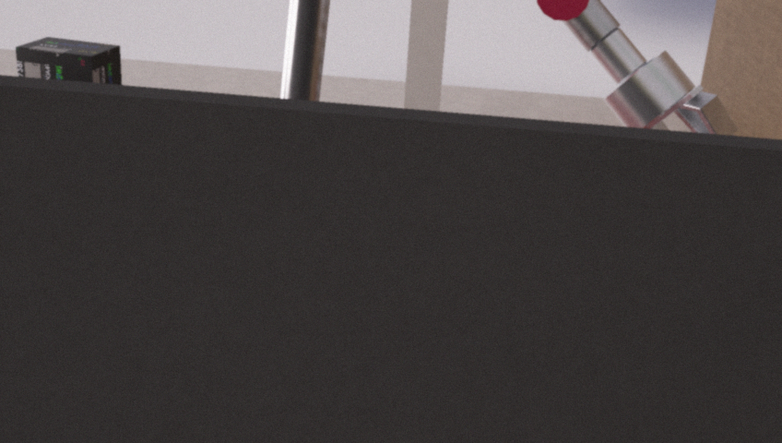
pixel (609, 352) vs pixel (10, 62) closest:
Pixel (609, 352).
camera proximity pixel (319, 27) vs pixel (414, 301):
Pixel (414, 301).
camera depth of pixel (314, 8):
1.012m.
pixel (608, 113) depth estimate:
5.232m.
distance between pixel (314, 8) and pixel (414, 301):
0.576m.
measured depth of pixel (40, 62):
1.108m.
